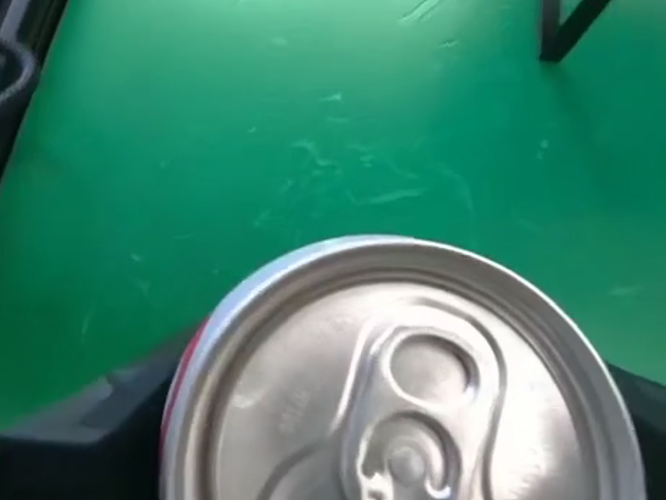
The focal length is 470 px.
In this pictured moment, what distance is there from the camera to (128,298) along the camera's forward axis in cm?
17.8

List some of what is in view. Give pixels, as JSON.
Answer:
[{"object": "soda can", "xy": [185, 370]}]

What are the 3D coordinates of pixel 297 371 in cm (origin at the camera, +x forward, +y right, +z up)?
(7.0, -0.5, -1.8)

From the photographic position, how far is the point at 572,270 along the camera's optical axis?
192 millimetres

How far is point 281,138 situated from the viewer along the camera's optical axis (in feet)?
0.66

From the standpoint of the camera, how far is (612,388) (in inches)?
2.77

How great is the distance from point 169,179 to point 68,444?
15.9cm

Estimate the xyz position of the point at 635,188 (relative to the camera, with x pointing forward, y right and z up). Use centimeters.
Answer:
(20.4, 13.0, 2.6)

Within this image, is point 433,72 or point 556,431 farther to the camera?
point 433,72

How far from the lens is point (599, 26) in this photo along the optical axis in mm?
227

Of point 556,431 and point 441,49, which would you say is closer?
point 556,431

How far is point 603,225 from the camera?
0.650 feet

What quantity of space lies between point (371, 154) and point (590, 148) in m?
0.10

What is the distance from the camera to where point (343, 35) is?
0.22 m

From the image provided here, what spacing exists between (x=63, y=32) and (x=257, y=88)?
0.309ft

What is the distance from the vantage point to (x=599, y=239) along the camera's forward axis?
0.643 feet

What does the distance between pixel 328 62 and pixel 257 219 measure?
82mm
